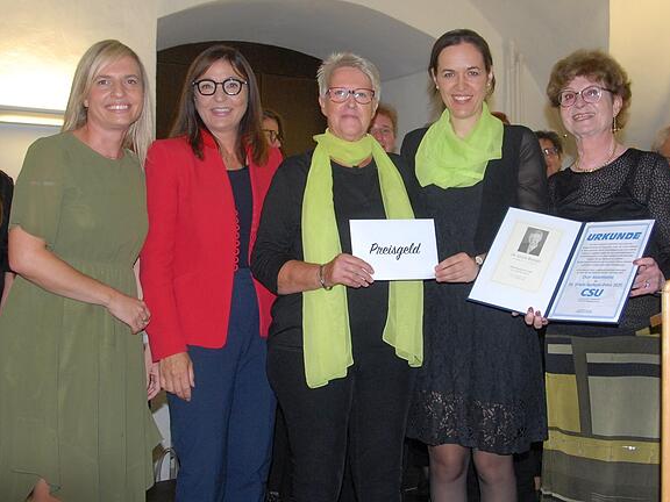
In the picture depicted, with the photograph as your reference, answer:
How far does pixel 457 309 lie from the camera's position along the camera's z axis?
2.62 metres

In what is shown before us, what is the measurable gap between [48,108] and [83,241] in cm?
272

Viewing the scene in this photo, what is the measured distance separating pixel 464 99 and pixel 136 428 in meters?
1.44

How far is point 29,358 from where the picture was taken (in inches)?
93.2

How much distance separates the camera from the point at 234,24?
20.0ft

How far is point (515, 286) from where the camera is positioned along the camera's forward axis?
248cm

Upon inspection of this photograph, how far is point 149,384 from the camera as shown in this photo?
8.86 ft

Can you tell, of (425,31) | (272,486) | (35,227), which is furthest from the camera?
(425,31)

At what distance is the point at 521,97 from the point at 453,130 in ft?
12.8

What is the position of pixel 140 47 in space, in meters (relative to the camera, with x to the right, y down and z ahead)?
(-1.18, -1.23, 5.07)

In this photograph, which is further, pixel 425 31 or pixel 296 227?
pixel 425 31

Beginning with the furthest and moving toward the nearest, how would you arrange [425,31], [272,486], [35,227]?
[425,31]
[272,486]
[35,227]

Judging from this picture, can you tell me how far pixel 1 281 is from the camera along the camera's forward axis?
382 cm

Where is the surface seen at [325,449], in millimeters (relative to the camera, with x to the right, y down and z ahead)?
(-28, 571, 2418)

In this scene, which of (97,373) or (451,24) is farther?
(451,24)

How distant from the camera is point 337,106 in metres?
2.59

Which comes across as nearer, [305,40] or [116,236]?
[116,236]

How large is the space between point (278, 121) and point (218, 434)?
8.45 feet

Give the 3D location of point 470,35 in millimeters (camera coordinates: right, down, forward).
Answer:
(430, -685, 2669)

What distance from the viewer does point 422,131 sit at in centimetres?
284

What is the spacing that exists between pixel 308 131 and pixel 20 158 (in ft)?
9.10

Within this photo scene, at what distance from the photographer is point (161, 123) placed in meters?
6.25

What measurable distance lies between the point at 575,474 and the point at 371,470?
0.66 meters
